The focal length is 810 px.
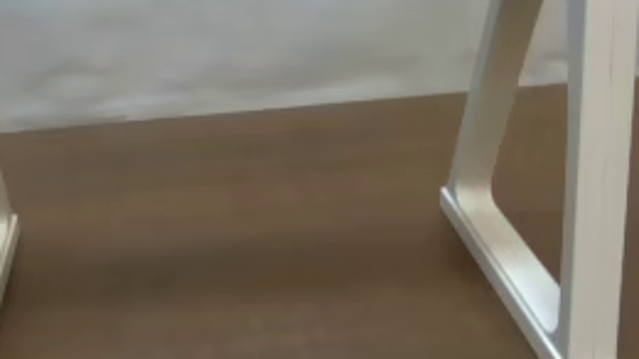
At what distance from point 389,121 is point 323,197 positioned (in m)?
0.129

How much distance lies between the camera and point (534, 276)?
42.7cm

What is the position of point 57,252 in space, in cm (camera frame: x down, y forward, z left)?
(4.2, 45.3, 15.3)

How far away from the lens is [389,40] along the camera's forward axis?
647 mm

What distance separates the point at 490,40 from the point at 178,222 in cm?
20.4

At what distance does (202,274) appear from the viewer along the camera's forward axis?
17.30 inches

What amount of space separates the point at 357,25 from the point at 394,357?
32.0 cm

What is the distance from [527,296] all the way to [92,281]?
223 mm

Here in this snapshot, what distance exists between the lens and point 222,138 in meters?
0.593

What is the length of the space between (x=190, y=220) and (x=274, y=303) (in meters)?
0.097

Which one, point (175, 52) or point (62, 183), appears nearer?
point (62, 183)

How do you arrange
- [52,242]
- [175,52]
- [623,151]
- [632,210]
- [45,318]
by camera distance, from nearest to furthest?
1. [623,151]
2. [45,318]
3. [52,242]
4. [632,210]
5. [175,52]

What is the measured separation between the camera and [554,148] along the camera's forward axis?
587mm

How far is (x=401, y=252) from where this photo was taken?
1.534 ft

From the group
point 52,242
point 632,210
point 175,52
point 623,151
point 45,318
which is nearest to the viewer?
point 623,151

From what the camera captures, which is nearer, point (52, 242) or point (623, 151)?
point (623, 151)

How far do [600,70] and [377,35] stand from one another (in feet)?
1.025

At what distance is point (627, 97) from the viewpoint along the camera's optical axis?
0.351 meters

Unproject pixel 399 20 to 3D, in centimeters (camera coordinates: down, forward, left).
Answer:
(-12.2, 64.3, -5.8)

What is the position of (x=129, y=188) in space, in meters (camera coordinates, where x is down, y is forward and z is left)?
(0.006, 0.521, 0.126)

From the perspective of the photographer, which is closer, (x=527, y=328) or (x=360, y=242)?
(x=527, y=328)

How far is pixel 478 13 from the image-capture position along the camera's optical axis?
65.6 cm

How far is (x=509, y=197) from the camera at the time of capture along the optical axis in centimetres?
52.6
